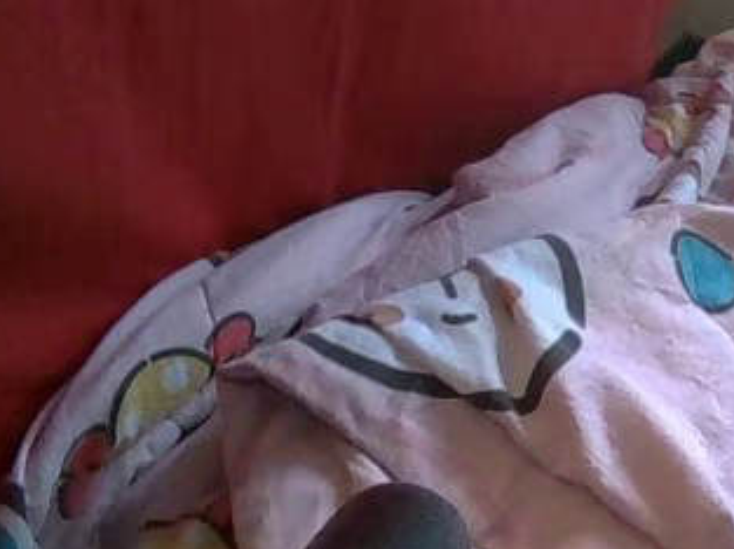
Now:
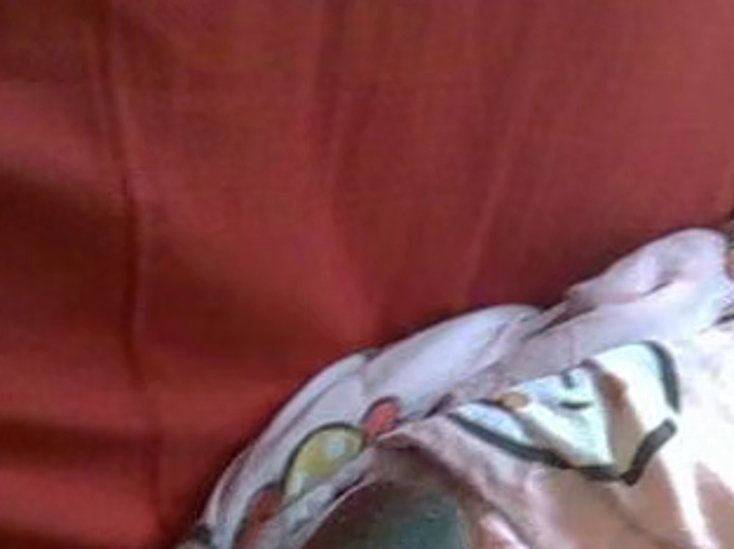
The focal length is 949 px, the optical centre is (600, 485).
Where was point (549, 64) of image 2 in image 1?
out of view
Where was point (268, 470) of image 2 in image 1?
[90, 411]
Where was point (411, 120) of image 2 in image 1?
out of view
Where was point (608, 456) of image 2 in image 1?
[499, 379]
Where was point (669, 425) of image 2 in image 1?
[571, 338]
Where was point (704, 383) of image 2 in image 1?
[612, 284]
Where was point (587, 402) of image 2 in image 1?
[472, 314]
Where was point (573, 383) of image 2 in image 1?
[456, 291]
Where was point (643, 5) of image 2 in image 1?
out of view
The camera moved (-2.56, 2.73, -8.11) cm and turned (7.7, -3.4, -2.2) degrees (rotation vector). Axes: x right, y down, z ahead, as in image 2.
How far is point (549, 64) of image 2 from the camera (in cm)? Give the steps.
Match in image 1: out of view, so can't triangulate
Estimated depth: about 57.0 cm
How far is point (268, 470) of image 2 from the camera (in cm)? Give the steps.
Match in image 1: (90, 411)
Lens distortion: small
Corrected for the turn = (90, 411) rotated by (-7.7, 3.4, 2.2) degrees = (162, 521)
Disparity in x = 162 - 268 = -106 px
Pixels from centre = 162 - 600 = -438 px
Depth = (focal length * move right - pixels from centre * move ahead) / disparity = (949 * (-2.56) - (-438) * (-8.11)) / (-106) = (-2429.44 - 3552.18) / (-106) = -5981.62 / (-106) = 56.4 cm
